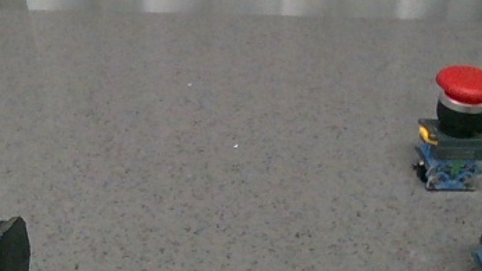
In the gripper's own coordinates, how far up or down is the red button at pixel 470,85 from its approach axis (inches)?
Down 3.2 inches.
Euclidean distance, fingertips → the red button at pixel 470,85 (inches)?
Around 11.0 inches.
